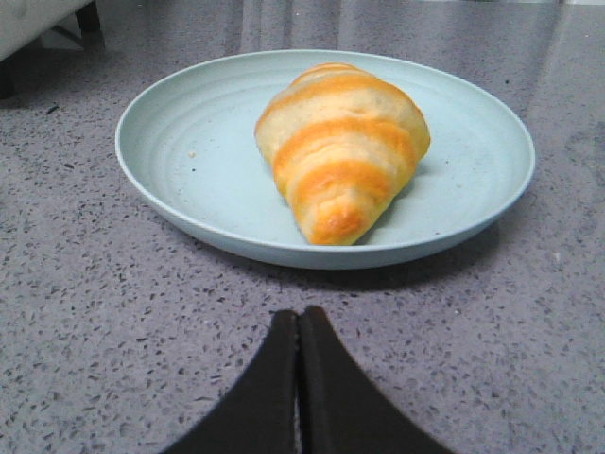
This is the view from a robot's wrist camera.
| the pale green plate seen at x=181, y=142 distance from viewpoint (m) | 0.26 |
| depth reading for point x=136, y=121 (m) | 0.25 |
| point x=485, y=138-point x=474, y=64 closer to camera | point x=485, y=138 |
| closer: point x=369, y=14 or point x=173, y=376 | point x=173, y=376 |
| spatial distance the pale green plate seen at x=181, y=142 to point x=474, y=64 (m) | 0.25 |
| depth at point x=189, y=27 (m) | 0.44 |
